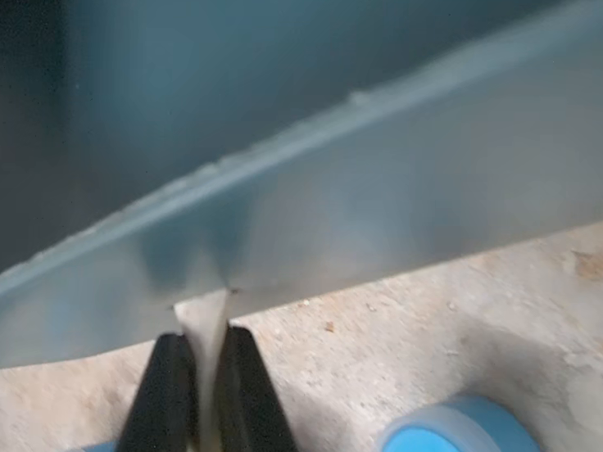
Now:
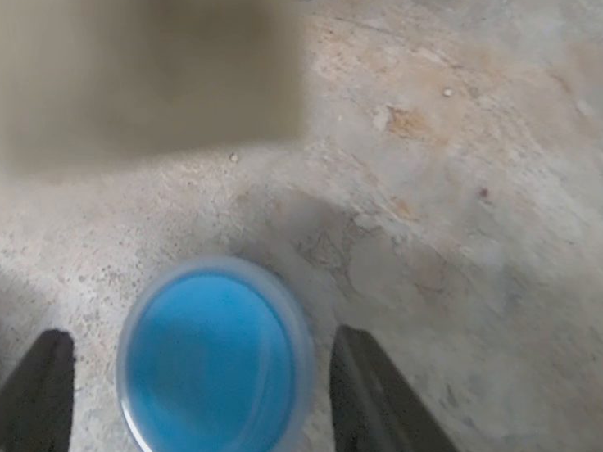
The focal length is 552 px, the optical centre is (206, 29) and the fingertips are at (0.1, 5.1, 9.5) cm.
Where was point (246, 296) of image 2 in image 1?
[445, 447]
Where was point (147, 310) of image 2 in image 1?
out of view
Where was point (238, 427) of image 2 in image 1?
out of view
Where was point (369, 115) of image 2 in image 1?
[557, 261]
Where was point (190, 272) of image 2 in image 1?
[409, 422]
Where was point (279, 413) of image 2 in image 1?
out of view
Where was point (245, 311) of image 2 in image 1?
out of view
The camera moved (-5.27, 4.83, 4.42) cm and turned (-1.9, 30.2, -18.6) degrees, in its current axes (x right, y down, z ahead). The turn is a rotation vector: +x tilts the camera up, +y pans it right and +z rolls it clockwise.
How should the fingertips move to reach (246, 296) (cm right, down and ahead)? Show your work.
Match in image 1: (445, 447)
Lens distortion: small
With the camera's turn undone = (445, 447) rotated by (1.9, -30.2, 18.6) degrees = (8, 417)
Shift in x = 8 - 246 = -238 px
Pixels from centre = 8 - 206 = -198 px
Depth = (focal length × move right - pixels from centre × move ahead) / shift = (552 × (-5.27) - (-198) × 4.42) / (-238) = (-2909.04 - (-875.16)) / (-238) = -2033.88 / (-238) = 8.5 cm
Right of the camera ≈ 0.6 cm
Down from the camera ≈ 3.9 cm
Offset = (right, down, depth) - fingertips = (0.6, 3.9, 8.5) - (0.1, 5.1, 9.5) = (0.5, -1.2, -1.0) cm
Is that point where the fingertips would close? maybe
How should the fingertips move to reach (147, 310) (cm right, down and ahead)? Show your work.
Match in image 1: out of view, so can't triangulate
Estimated depth ≈ 9.5 cm
Right of the camera ≈ -1.0 cm
Down from the camera ≈ 4.5 cm
Offset = (right, down, depth) - fingertips = (-1.0, 4.5, 9.5) - (0.1, 5.1, 9.5) = (-1.1, -0.6, 0.0) cm
Is that point where the fingertips would close? yes
